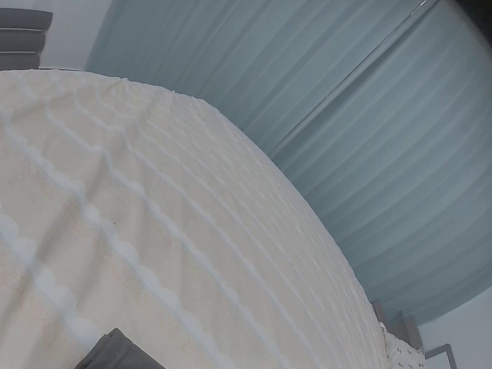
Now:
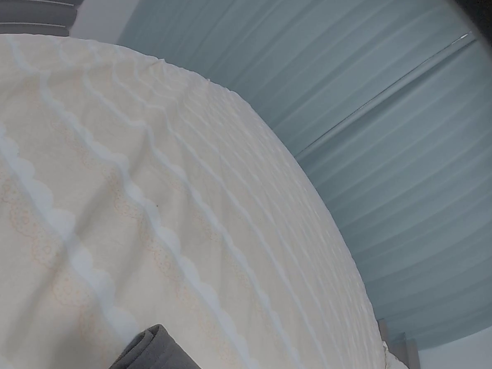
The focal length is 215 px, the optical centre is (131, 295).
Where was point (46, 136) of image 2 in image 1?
[11, 172]
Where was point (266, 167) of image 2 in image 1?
[233, 169]
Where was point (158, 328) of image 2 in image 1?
[115, 331]
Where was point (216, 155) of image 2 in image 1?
[177, 166]
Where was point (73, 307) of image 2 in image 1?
[39, 320]
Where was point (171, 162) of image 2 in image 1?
[129, 180]
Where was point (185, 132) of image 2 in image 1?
[145, 148]
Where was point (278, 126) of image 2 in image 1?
[249, 127]
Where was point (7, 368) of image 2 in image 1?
out of view
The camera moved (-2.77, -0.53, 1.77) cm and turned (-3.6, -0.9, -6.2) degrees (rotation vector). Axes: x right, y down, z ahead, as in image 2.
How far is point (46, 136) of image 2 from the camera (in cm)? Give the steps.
In image 1: (11, 172)
Lens distortion: too large to triangulate
Estimated depth: about 15.3 cm
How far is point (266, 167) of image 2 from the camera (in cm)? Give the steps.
In image 1: (233, 169)
Lens distortion: too large to triangulate
Estimated depth: about 39.9 cm
